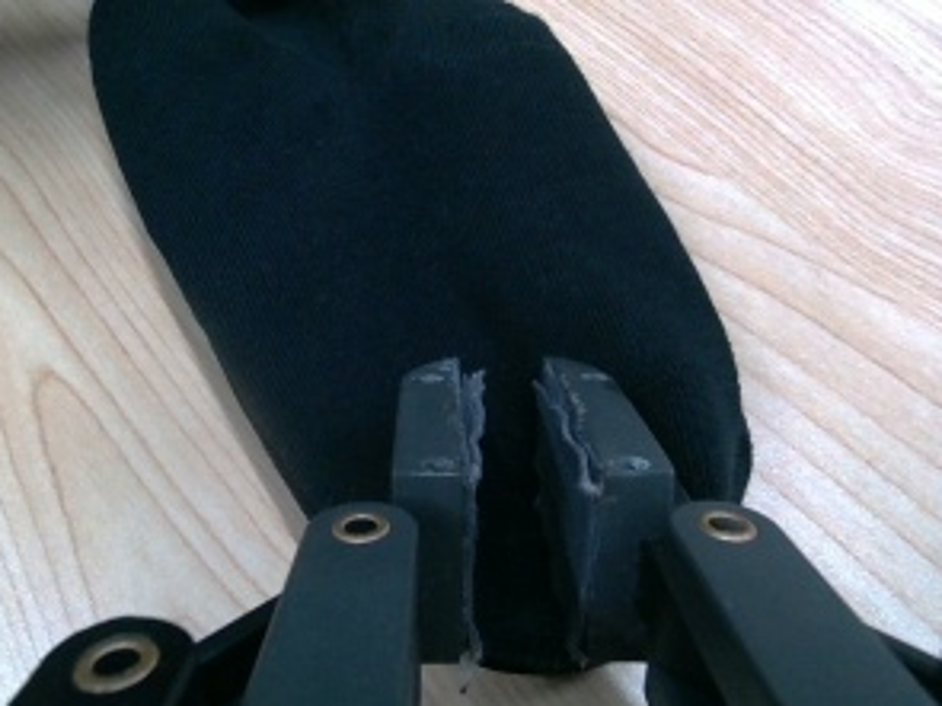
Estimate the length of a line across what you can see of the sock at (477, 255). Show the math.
Real size ≈ 7.9 cm
Endpoints: (235, 392), (633, 168)
Size in pixels = √((633 - 235)² + (392 - 168)²) = 457 px
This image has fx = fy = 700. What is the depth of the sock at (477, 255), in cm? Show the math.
Depth = focal length · real size / size in pixels = 700 · 7.9 / 457 = 12.1 cm
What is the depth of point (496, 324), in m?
0.11
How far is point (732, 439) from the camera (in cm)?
9.3
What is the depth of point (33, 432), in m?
0.13
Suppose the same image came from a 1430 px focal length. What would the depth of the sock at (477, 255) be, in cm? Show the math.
Depth = focal length · real size / size in pixels = 1430 · 7.9 / 457 = 24.7 cm
